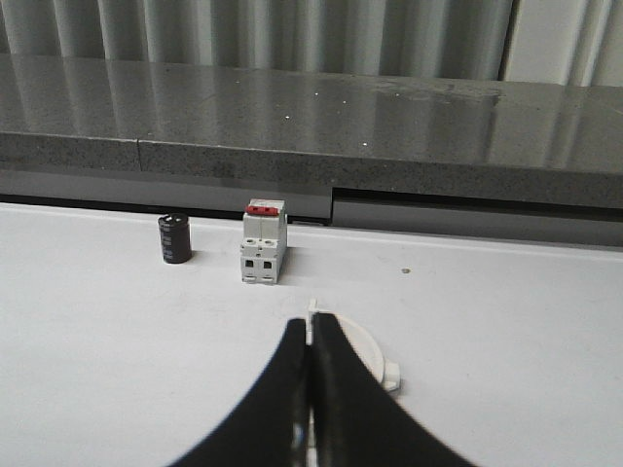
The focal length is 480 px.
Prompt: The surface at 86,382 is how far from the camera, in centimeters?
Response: The distance between the lens and the surface at 86,382 is 35.6 cm.

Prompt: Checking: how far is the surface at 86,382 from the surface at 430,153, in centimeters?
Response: A straight line from the surface at 86,382 to the surface at 430,153 would be 42.7 cm long.

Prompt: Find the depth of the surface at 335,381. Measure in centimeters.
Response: Seen from the camera, the surface at 335,381 lies at a depth of 8.3 cm.

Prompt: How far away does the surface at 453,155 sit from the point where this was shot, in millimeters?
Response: The estimated depth of the surface at 453,155 from the camera is 571 mm.

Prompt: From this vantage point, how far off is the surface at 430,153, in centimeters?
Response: From the viewpoint of this photo, the surface at 430,153 is 57.2 cm away.

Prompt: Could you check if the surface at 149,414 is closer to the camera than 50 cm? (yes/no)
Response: Yes

